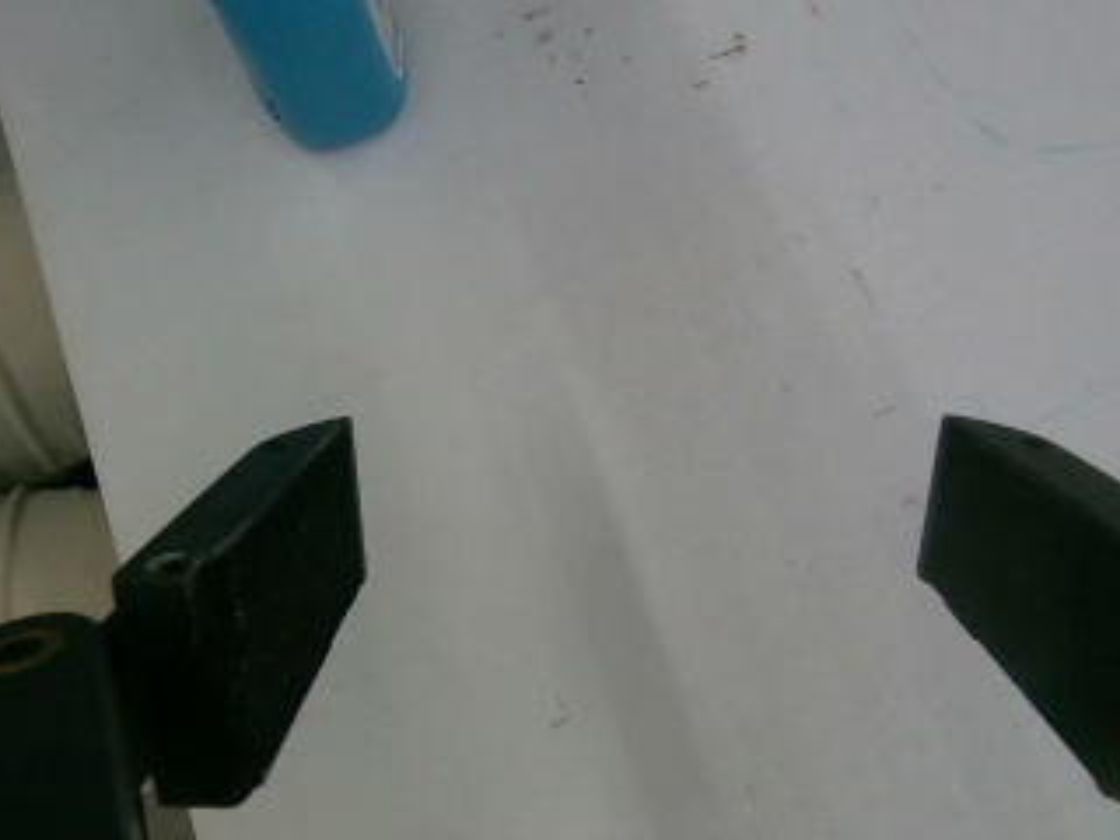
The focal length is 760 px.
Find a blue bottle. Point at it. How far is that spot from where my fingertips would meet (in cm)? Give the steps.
Where the fingertips would meet: pixel (633, 463), depth ≈ 11.2 cm
Blue bottle: pixel (320, 43), depth ≈ 20.7 cm
Ahead = object depth - fingertip depth = 20.7 - 11.2 = 9.5 cm
Right of the fingertips ≈ -7.8 cm
Down from the fingertips ≈ -10.9 cm
Distance = sqrt(ahead^2 + right^2 + down^2) = sqrt(9.5^2 + (-7.8)^2 + (-10.9)^2) = 16.4 cm
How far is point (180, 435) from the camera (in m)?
0.229
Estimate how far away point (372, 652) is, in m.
0.211
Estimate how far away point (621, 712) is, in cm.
20.5
